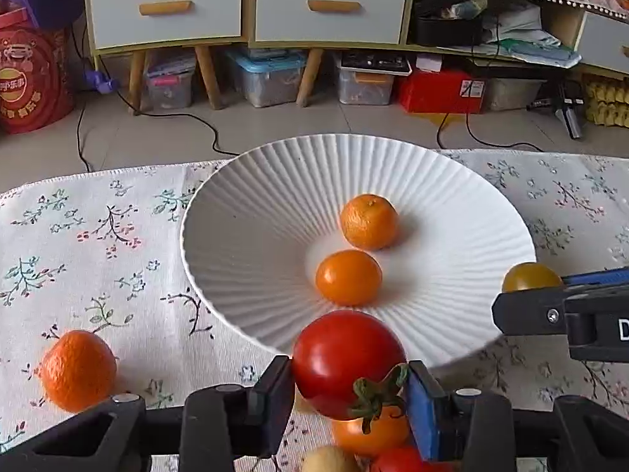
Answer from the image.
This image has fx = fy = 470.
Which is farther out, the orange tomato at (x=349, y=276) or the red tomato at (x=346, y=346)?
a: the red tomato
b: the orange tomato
b: the orange tomato
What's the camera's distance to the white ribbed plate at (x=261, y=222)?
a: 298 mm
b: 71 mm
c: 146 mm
a: 298 mm
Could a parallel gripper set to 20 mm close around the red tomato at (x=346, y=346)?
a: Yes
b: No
b: No
